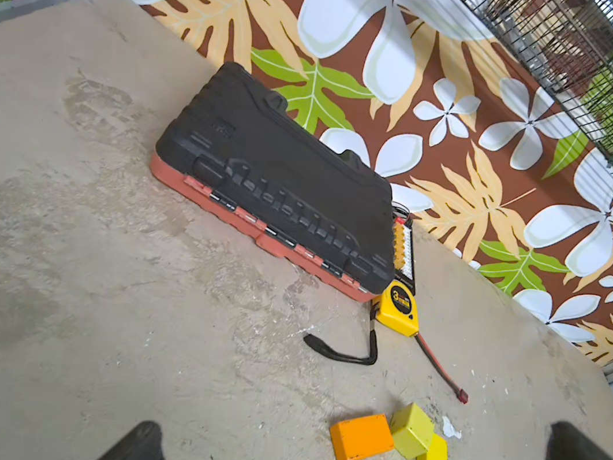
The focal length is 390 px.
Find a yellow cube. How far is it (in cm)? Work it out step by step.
Location: (412, 426)
Endpoints: (394, 440), (432, 421)
Span in pixels = sqrt((432 - 394)**2 + (440 - 421)**2) = 42 px
Real span ~ 4.0 cm
Depth = focal length * real span / span in pixels = 390 * 4.0 / 42 = 37.1 cm
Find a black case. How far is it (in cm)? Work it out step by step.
Location: (235, 141)
Endpoints: (189, 104), (392, 252)
Span in pixels = sqrt((392 - 189)**2 + (252 - 104)**2) = 251 px
Real span ~ 25.5 cm
Depth = focal length * real span / span in pixels = 390 * 25.5 / 251 = 39.6 cm
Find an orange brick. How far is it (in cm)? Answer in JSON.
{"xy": [362, 436], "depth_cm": 33.4}
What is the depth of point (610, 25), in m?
0.493
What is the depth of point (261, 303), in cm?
36.4
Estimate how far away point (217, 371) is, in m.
0.299
